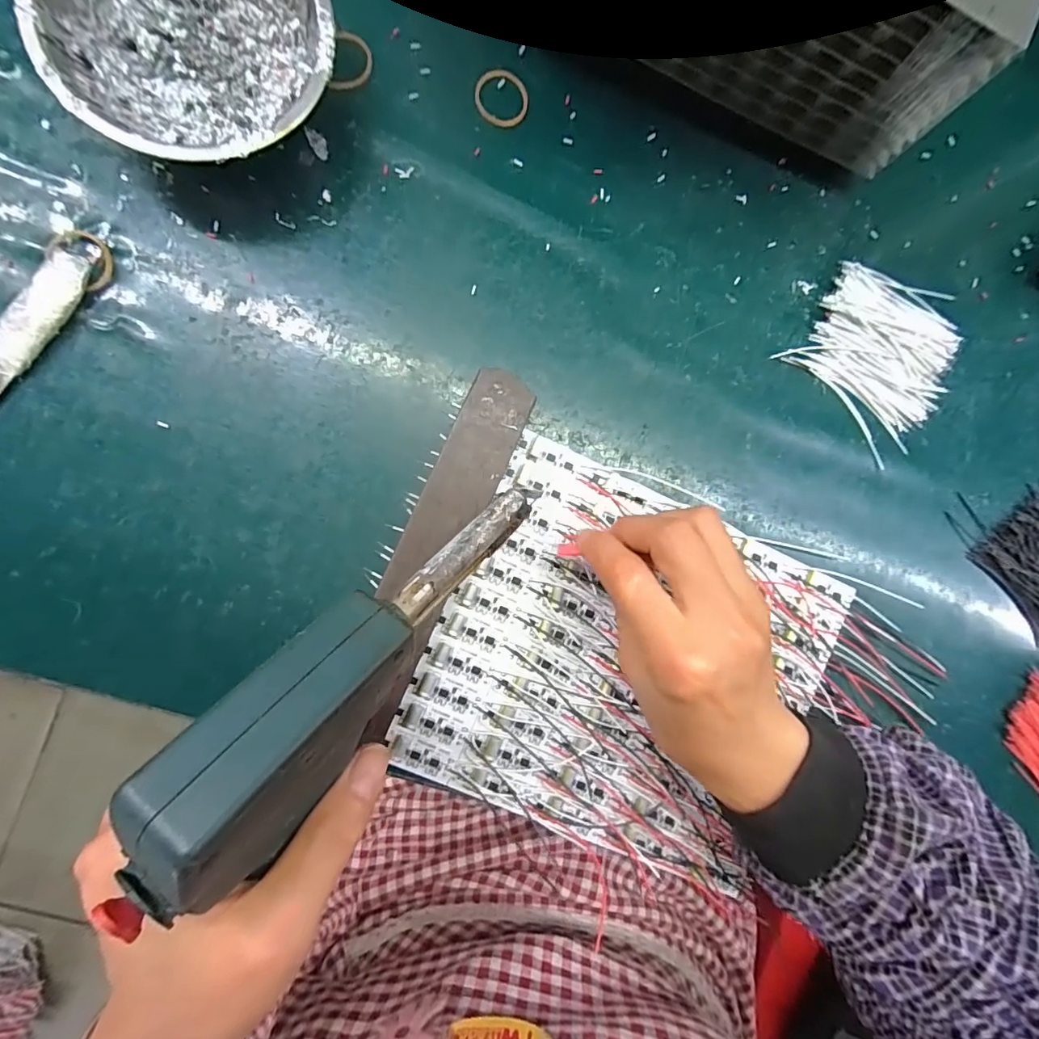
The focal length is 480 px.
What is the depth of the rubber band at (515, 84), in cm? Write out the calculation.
Opposite edges: (501, 68), (501, 129)
Actual size ≈ 3.4 cm
Size in pixels = 129 − 68 = 61 px
Distance = focal length × actual size ÷ size in pixels = 480 × 3.4 ÷ 61 = 26.8 cm
